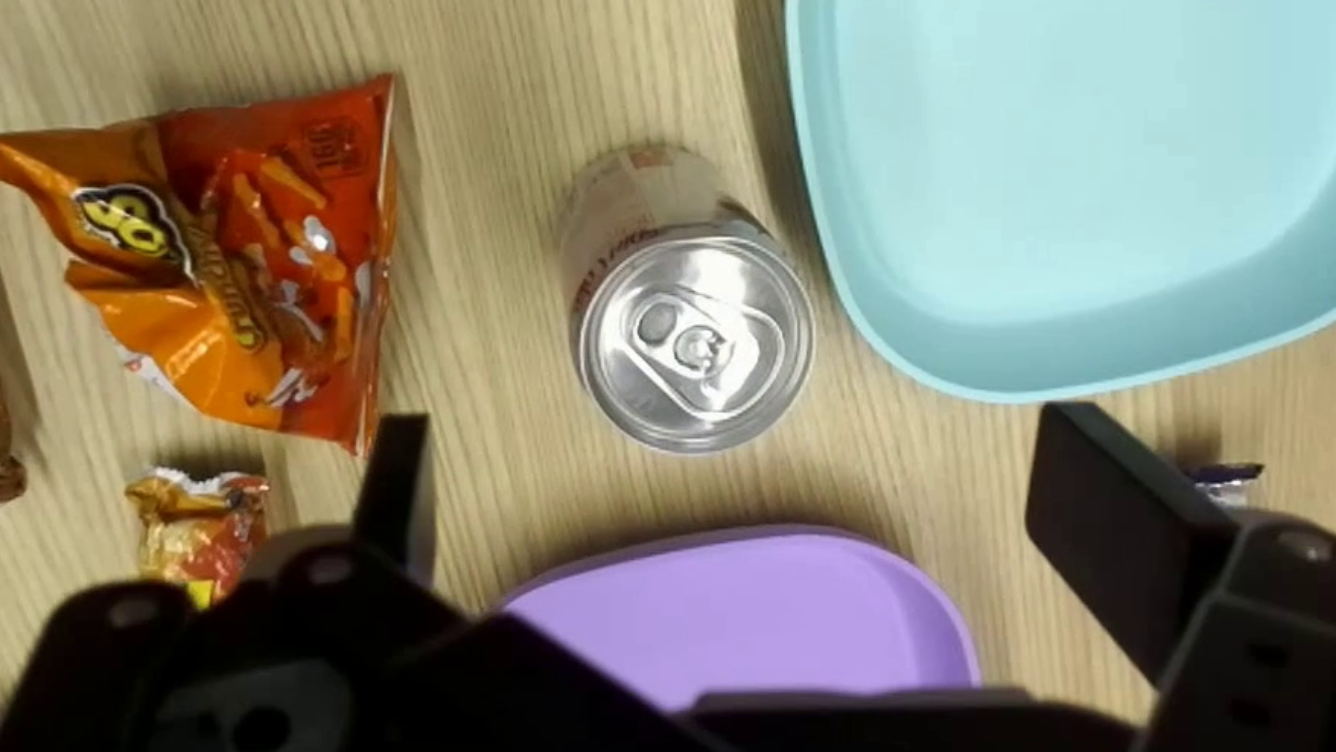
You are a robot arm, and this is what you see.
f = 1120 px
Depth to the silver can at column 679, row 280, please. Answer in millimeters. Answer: Approximately 244 millimeters.
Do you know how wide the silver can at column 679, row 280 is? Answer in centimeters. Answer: I'd say 5.1 centimeters.
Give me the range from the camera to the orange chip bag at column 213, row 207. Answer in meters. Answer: 0.301 meters, roughly.
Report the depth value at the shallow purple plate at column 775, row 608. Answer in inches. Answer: The shallow purple plate at column 775, row 608 sits about 15.4 inches away.
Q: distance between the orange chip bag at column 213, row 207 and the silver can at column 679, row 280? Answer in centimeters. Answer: Roughly 13.3 centimeters.
